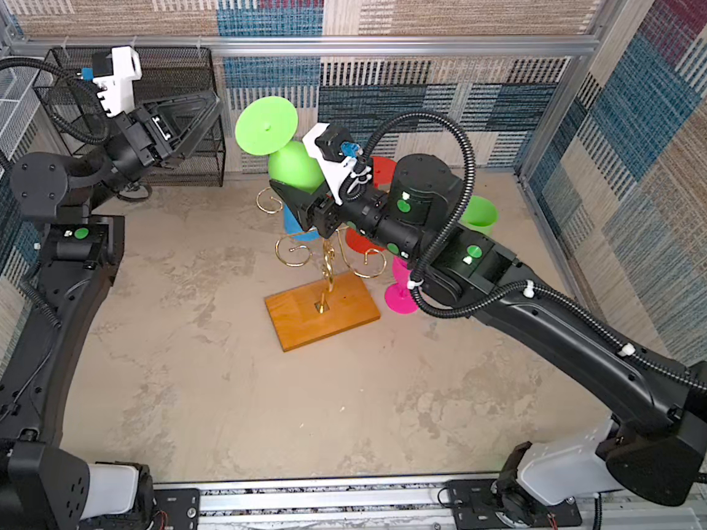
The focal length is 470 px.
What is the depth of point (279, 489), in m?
0.782
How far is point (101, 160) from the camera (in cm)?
51.2
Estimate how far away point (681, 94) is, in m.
0.768
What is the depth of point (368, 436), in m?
0.818
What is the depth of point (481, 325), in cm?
95.6
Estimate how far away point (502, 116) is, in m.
1.142
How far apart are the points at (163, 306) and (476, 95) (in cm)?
86.2
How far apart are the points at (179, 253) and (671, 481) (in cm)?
90.1
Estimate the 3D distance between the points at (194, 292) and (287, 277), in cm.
20.6
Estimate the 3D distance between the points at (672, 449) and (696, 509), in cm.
55.3
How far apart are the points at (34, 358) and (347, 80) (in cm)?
85.2
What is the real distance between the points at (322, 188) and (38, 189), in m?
0.299
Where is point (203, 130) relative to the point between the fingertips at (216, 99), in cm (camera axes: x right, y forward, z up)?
-1.9, 2.2, -3.1
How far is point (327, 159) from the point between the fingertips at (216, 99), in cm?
14.4
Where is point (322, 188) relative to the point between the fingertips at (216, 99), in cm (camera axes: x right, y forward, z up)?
12.2, 2.4, -9.9
